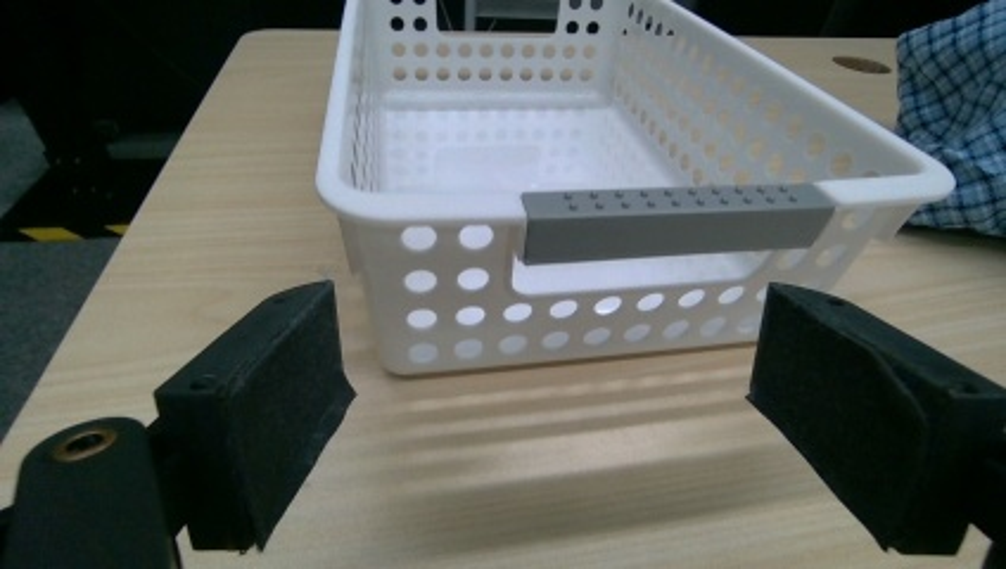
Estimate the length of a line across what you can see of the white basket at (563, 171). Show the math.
Real size ~ 16.5 cm
Edge pixels: (319, 187), (952, 187)
Apparent size = 952 - 319 = 633 px
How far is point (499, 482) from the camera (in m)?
0.14
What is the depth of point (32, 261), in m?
1.11
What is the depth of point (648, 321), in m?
0.17
